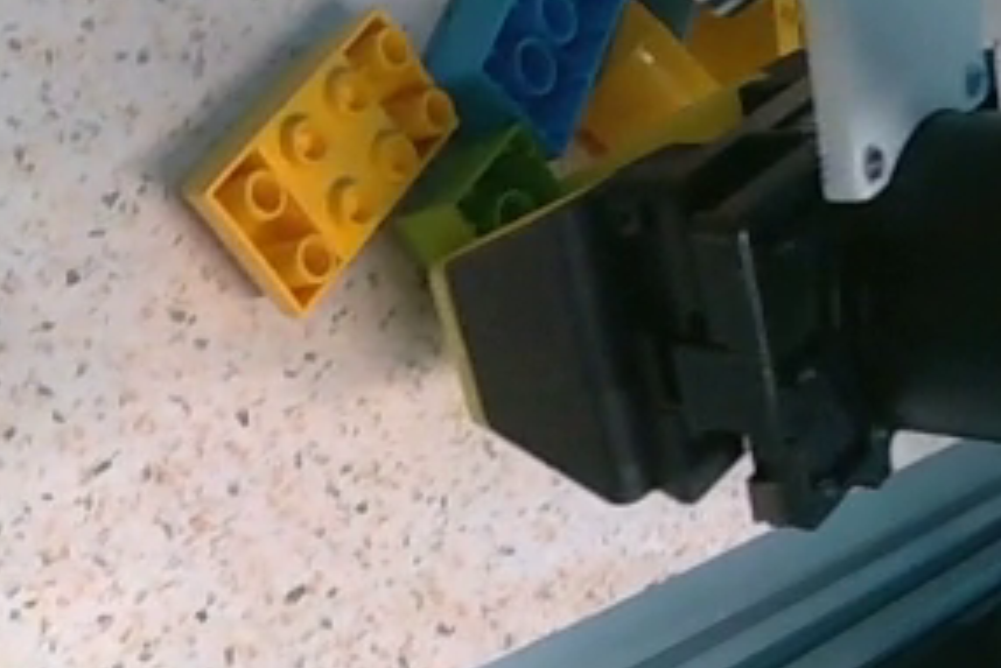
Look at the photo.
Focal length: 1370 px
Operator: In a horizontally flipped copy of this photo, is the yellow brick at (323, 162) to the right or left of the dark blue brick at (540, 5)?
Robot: Right.
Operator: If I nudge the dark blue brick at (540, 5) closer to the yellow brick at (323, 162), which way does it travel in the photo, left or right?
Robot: Left.
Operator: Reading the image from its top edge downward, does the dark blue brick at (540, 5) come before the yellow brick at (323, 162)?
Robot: Yes.
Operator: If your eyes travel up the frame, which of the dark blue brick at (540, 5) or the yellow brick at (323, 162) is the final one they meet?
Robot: The dark blue brick.
